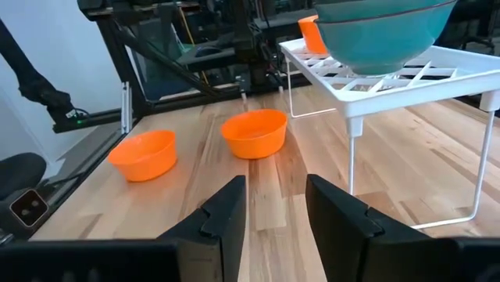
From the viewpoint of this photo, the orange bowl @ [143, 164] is 41cm away.
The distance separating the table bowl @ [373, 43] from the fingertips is 16cm.
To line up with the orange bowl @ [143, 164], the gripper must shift left.
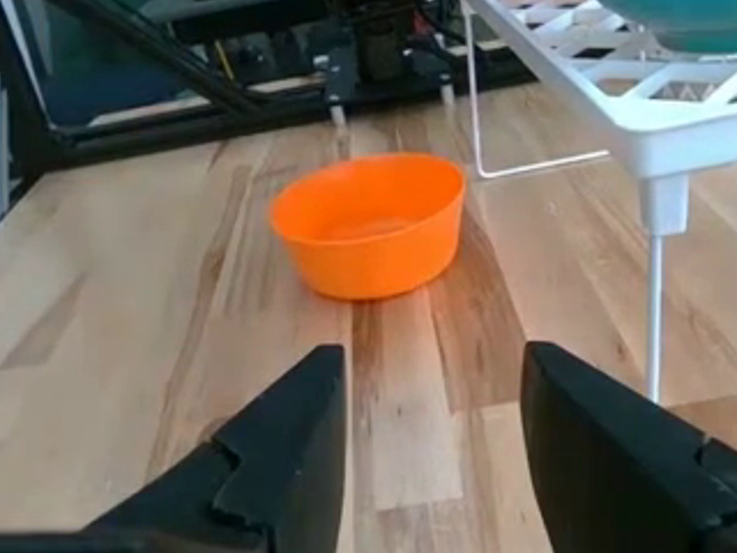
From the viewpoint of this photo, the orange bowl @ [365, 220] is 51cm away.
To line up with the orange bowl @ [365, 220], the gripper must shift left.
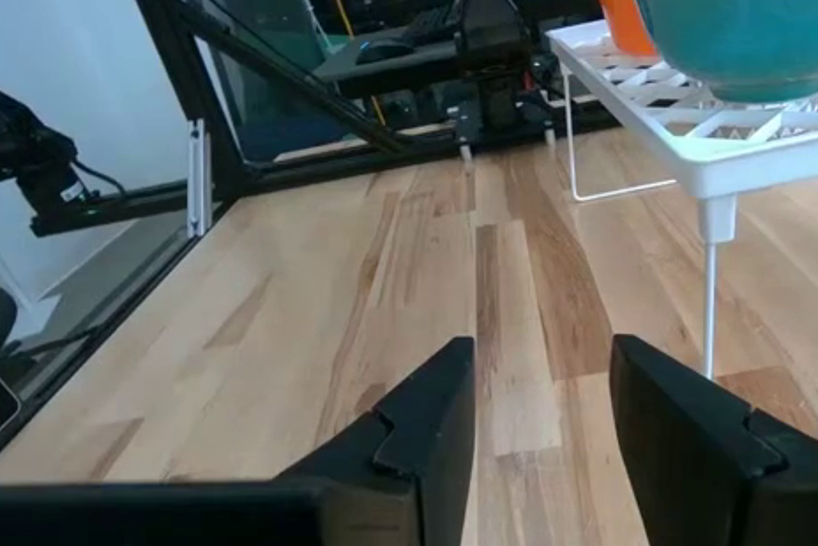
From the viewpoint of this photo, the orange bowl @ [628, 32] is 38cm away.
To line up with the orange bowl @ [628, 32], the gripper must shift right.
